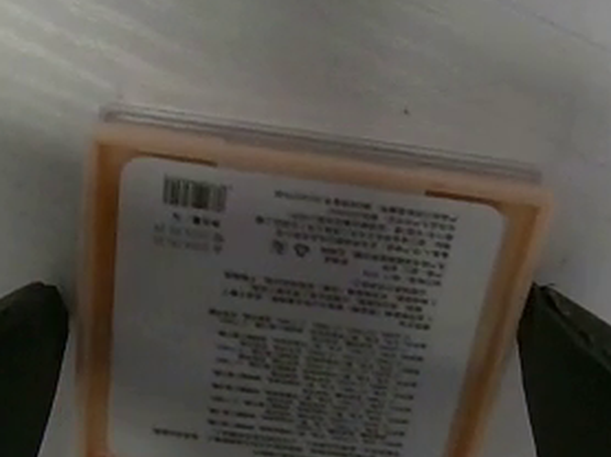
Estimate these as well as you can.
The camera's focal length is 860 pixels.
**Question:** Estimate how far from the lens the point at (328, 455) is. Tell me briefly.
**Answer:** Somewhere near 15.3 cm.

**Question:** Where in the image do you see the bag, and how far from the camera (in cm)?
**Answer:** I can't tell, because I don't see any bag.

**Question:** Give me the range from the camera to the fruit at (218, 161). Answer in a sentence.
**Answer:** I can't find the fruit in this picture.

